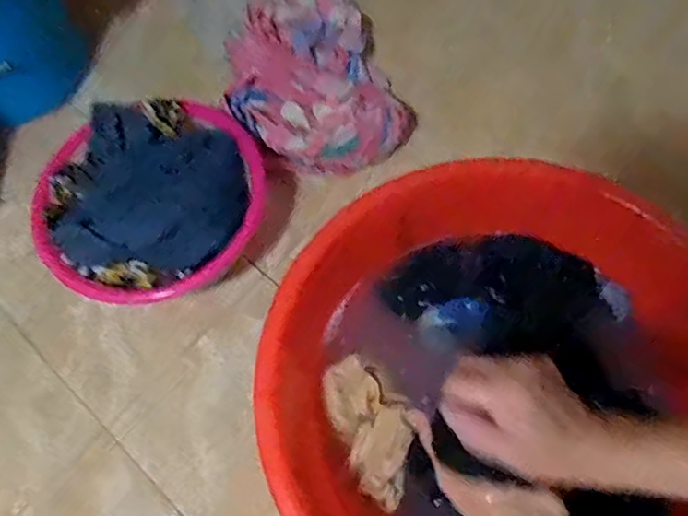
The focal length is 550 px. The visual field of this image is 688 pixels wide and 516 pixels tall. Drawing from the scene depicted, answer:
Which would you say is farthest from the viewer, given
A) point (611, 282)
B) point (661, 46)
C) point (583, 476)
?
point (661, 46)

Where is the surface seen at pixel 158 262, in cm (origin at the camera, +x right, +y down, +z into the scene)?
(-24.6, 0.6, 74.0)

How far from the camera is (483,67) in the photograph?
1077mm

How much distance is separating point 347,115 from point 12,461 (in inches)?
25.40

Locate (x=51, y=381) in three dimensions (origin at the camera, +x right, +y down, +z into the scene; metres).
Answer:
(-0.405, 0.172, 0.770)

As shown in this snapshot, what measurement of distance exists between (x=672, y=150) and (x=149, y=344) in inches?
37.16

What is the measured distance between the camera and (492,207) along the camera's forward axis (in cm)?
70.5

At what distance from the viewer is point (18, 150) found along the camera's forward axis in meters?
0.904

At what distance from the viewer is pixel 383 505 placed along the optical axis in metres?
0.613

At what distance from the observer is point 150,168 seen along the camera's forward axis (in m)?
0.766

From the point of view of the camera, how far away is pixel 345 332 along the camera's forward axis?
2.327ft

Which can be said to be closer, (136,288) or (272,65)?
(136,288)

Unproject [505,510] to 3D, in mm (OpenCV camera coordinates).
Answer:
(109, 170, 361)

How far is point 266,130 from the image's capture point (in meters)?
0.824

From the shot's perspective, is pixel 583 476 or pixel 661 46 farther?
pixel 661 46

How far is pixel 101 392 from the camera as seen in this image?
0.764m

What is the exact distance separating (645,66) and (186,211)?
77.0cm

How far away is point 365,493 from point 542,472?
310 mm

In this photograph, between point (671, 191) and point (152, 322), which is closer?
point (152, 322)

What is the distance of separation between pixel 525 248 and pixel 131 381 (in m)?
0.567

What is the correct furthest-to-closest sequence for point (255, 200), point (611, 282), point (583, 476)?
point (255, 200) → point (611, 282) → point (583, 476)

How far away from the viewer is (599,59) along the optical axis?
37.20 inches

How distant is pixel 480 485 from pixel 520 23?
0.867m
